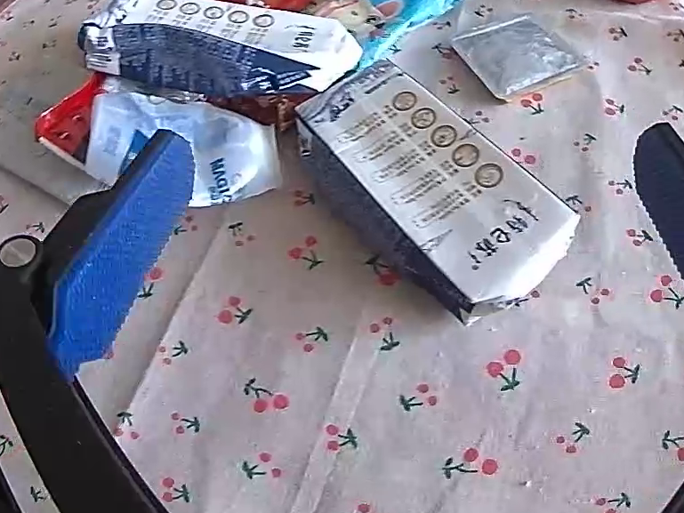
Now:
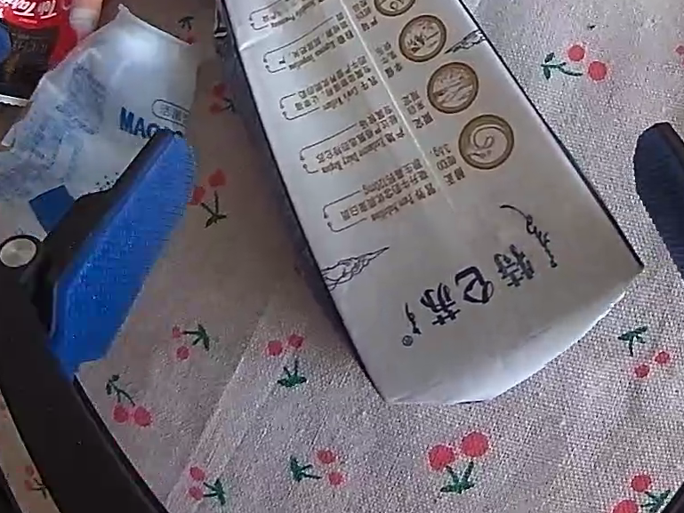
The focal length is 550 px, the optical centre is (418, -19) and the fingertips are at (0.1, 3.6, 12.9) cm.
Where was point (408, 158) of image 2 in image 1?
[451, 189]
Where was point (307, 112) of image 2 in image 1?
[388, 178]
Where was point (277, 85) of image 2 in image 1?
[366, 168]
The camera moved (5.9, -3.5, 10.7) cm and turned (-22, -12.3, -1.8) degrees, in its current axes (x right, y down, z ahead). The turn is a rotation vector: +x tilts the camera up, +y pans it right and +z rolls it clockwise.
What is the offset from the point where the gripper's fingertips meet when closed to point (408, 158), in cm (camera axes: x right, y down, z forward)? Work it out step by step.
Same point in image 1: (451, 189)
Lens distortion: small
Without the rotation = (451, 189) rotated by (22, 12.3, 1.8) degrees = (565, -26)
Shift in y = -26 - 158 = -184 px
Pixels from centre = -26 - (-19) = -7 px
Depth = (focal length * move down - pixels from centre * move ahead) / shift = (550 * (-3.5) - (-7) * 10.7) / (-184) = (-1925 - (-74.9)) / (-184) = -1850.1 / (-184) = 10.1 cm
Right of the camera ~ -0.2 cm
Down from the camera ~ 3.4 cm
From the fingertips = (right, down, depth) - fingertips = (-0.2, 3.4, 10.1) - (0.1, 3.6, 12.9) = (-0.3, -0.2, -2.8) cm
Between the fingers? maybe
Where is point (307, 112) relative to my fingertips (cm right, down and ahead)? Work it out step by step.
Same point in image 1: (388, 178)
Lens distortion: small
Without the rotation = (388, 178) rotated by (22, 12.3, 1.8) degrees = (504, -40)
Shift in x = 504 - 307 = 197 px
Pixels from centre = 504 - 418 = 86 px
Depth = (focal length * move right - pixels from centre * move ahead) / shift = (550 * 5.9 - 86 * 10.7) / 197 = (3245 - 920.2) / 197 = 2324.8 / 197 = 11.8 cm
Right of the camera = (x - centre x) * depth / focal length = (307 - 418) * 11.8 / 550 = -2.4 cm
Down from the camera = (y - centre y) * depth / focal length = (112 - (-19)) * 11.8 / 550 = 2.8 cm
From the fingertips = (right, down, depth) - fingertips = (-2.4, 2.8, 11.8) - (0.1, 3.6, 12.9) = (-2.5, -0.8, -1.1) cm
Between the fingers? maybe
